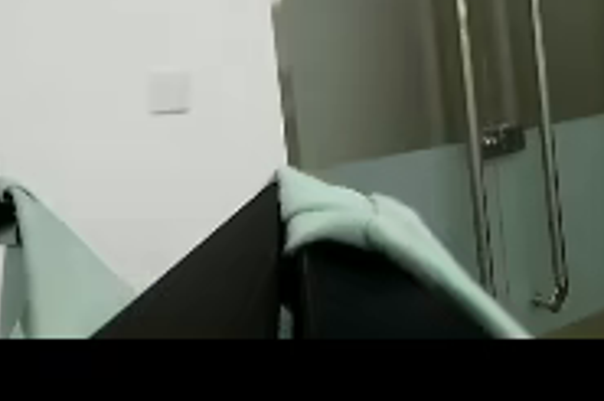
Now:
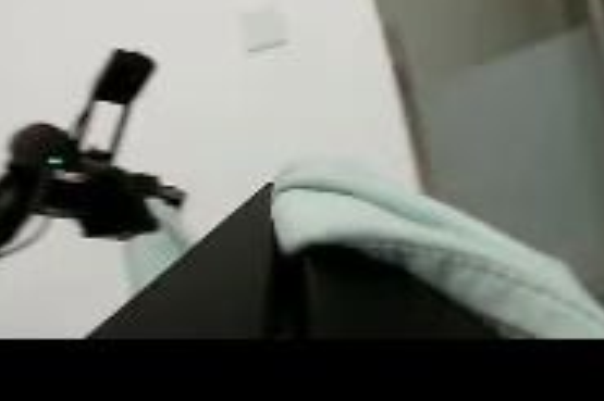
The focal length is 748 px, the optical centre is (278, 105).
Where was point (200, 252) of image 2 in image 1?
on the gripper
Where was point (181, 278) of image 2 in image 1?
on the gripper
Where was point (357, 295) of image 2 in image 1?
on the gripper
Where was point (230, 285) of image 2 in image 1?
on the gripper
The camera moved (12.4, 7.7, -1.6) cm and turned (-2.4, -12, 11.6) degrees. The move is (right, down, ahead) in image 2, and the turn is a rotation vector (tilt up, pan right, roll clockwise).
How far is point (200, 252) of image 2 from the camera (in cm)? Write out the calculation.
Match in image 1: it moves with the camera, so can't triangulate
Estimated depth: about 12.7 cm
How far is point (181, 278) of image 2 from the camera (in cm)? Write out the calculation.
Match in image 1: it moves with the camera, so can't triangulate
Estimated depth: about 11.6 cm
